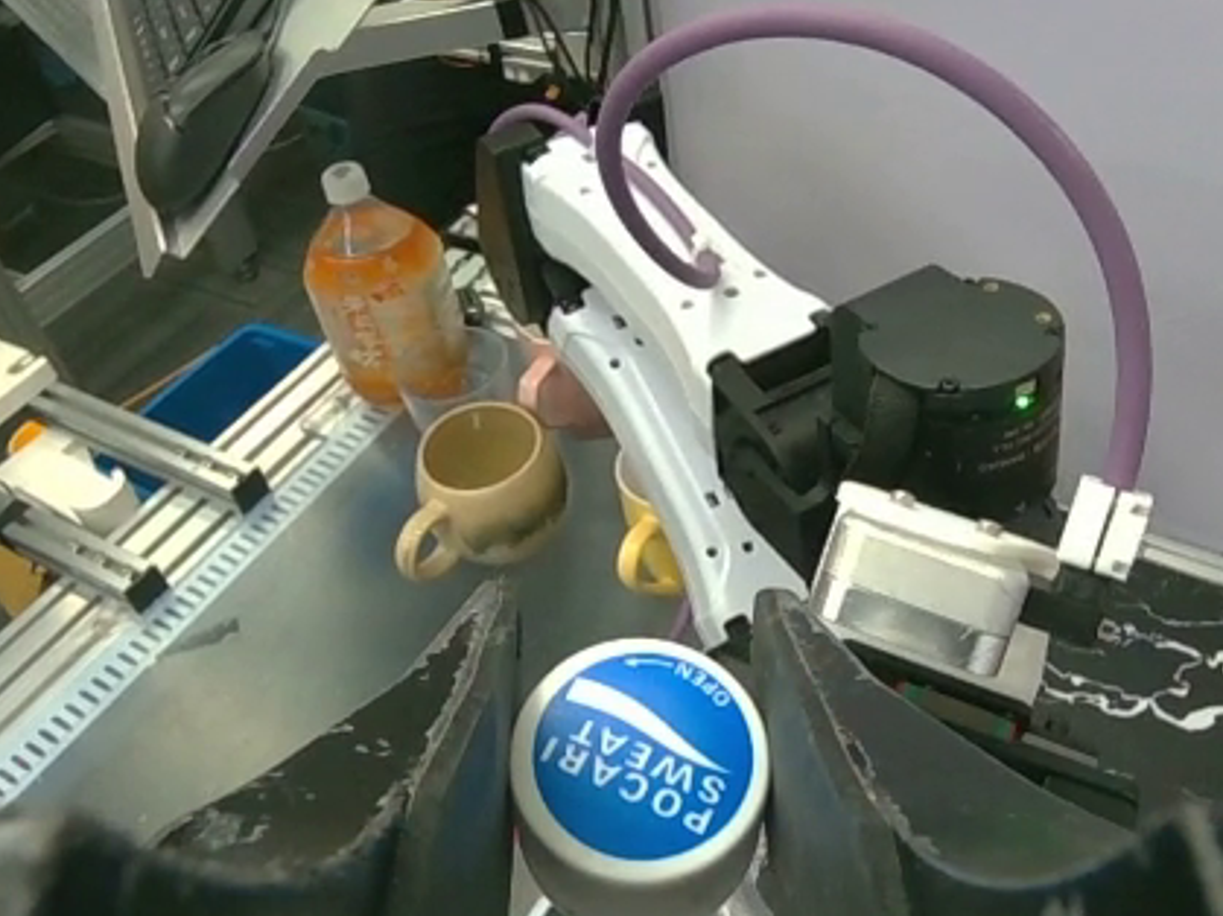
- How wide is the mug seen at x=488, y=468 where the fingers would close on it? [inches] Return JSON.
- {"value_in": 3.9}
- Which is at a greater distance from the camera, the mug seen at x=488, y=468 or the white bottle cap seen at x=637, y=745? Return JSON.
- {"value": "mug"}
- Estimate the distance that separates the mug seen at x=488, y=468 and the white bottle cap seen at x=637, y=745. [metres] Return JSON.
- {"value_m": 0.690}
